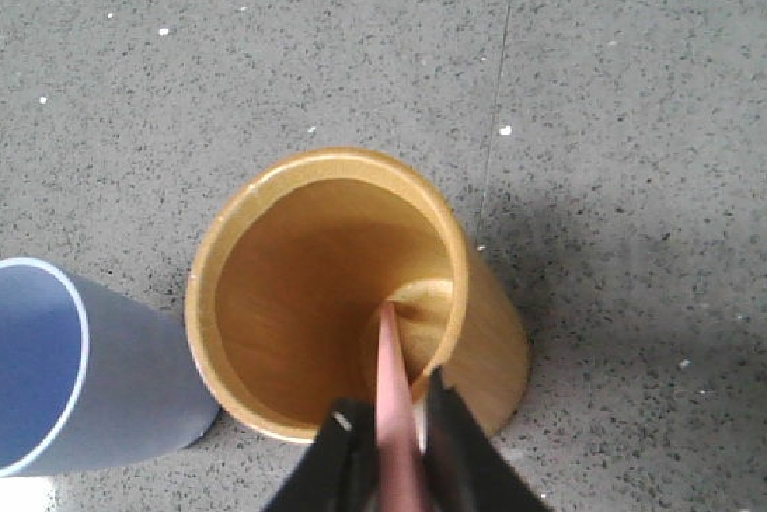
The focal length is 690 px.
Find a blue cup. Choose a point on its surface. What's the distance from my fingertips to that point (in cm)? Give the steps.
Where the fingertips would meet: pixel (403, 449), depth: about 11.7 cm
Blue cup: pixel (89, 403), depth: about 23.3 cm
Forward = object depth - fingertip depth = 23.3 - 11.7 = 11.6 cm
Right of the fingertips: about -10.2 cm
Down from the fingertips: about 1.6 cm
Distance = sqrt(forward^2 + right^2 + down^2) = sqrt(11.6^2 + (-10.2)^2 + 1.6^2) = 15.5 cm
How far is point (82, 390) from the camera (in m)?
0.228
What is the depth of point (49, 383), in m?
0.301
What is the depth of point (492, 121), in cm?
32.7
